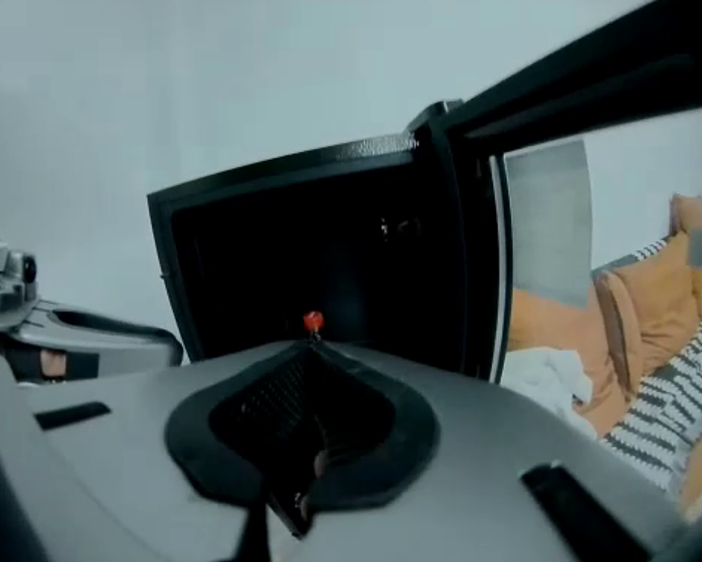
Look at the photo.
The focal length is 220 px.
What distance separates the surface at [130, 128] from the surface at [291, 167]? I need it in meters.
0.635 m.

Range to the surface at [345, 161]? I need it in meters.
0.211 m.

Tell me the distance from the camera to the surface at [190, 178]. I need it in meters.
0.473 m.

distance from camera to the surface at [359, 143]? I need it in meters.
0.205 m.

